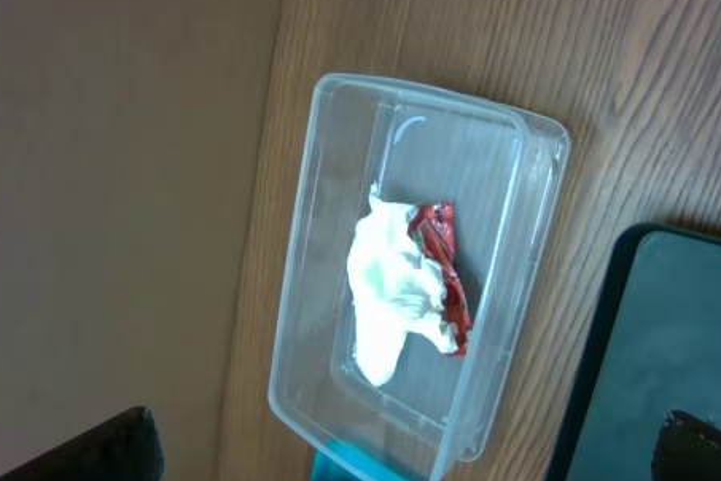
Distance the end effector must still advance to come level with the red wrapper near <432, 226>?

roughly 0.361 m

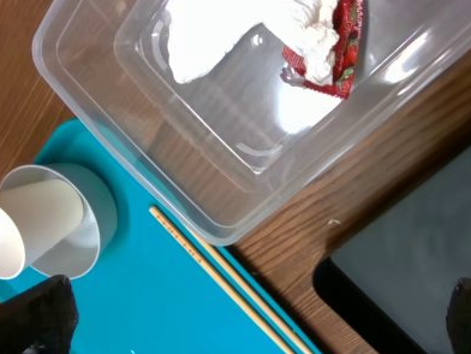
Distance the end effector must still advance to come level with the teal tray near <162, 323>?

roughly 0.243 m

